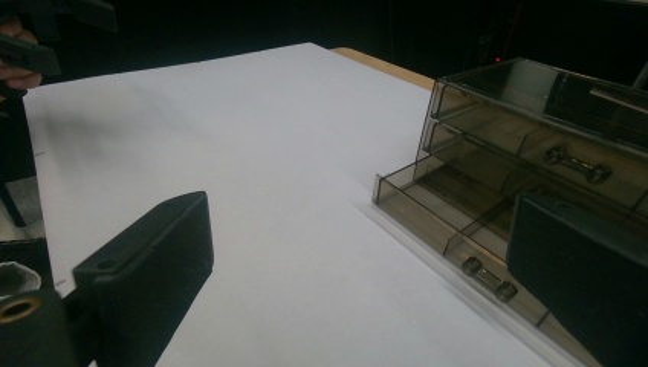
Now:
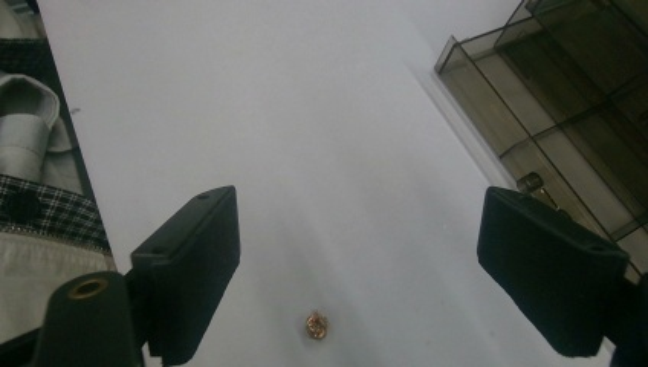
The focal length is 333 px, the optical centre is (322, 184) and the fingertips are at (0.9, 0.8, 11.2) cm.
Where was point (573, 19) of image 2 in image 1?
[463, 154]
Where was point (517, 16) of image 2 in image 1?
[420, 155]
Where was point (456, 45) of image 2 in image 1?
[381, 179]
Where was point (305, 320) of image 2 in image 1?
out of view
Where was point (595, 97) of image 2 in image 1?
[495, 197]
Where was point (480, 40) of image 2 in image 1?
[400, 174]
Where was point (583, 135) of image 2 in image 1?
[501, 226]
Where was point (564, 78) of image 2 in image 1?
[469, 189]
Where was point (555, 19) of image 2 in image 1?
[449, 155]
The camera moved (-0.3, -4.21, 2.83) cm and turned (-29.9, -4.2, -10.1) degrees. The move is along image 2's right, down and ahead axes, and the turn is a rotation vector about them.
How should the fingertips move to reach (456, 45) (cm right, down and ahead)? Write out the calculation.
In image 1: (381, 179)
Lens distortion: small
Without the rotation = (381, 179) rotated by (29.9, 4.2, 10.1) degrees = (436, 1)
Shift in y = 1 - 45 = -44 px
Pixels from centre = 1 - 184 = -183 px
Depth = (focal length · move down - pixels from centre · move ahead) / shift = (333 · (-4.21) - (-183) · 2.83) / (-44) = (-1401.93 - (-517.89)) / (-44) = -884.04 / (-44) = 20.1 cm
Right of the camera = (x - centre x) · depth / focal length = (456 - 322) · 20.1 / 333 = 8.1 cm
Down from the camera = (y - centre y) · depth / focal length = (45 - 184) · 20.1 / 333 = -8.4 cm
From the fingertips = (right, down, depth) - fingertips = (8.1, -8.4, 20.1) - (0.9, 0.8, 11.2) = (7.2, -9.2, 8.9) cm
Would closing now pinch that exact spot? no
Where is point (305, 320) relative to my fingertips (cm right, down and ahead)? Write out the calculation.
In image 1: out of view, so can't triangulate
Depth by eye ≈ 17.0 cm
Right of the camera = (x - centre x) · depth / focal length = (305 - 322) · 17.0 / 333 = -0.9 cm
Down from the camera = (y - centre y) · depth / focal length = (320 - 184) · 17.0 / 333 = 6.9 cm
From the fingertips = (right, down, depth) - fingertips = (-0.9, 6.9, 17.0) - (0.9, 0.8, 11.2) = (-1.8, 6.1, 5.8) cm
Would closing now pinch that exact spot? no
